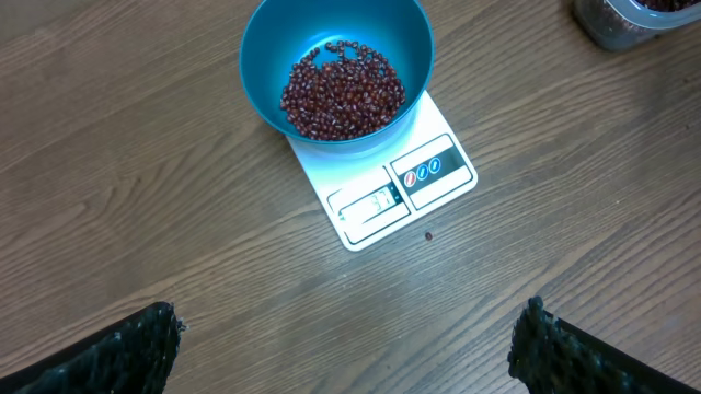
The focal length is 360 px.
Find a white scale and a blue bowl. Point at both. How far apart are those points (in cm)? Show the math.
White scale: pixel (383, 182), depth ≈ 36.1 cm
Blue bowl: pixel (292, 25), depth ≈ 35.2 cm
Offset across the image ≈ 18.0 cm
Depth offset = 36.1 - 35.2 = 0.9 cm
Distance = √(offset across the image² + depth offset²) = √(18.0² + 0.9²) = 18.0 cm
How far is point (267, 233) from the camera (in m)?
0.380
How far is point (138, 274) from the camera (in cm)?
38.2
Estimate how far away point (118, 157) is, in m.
0.413
